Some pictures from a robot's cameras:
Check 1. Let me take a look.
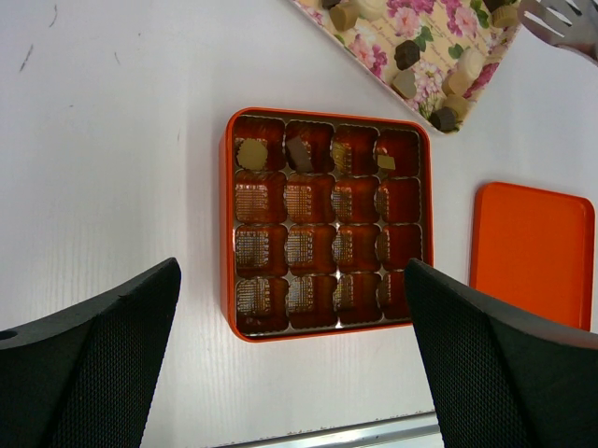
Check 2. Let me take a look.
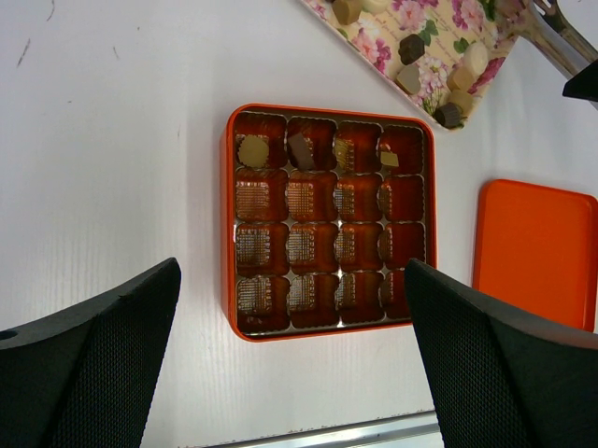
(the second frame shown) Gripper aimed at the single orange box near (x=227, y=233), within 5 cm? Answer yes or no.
No
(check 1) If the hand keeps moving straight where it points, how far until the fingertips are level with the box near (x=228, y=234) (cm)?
9.1 cm
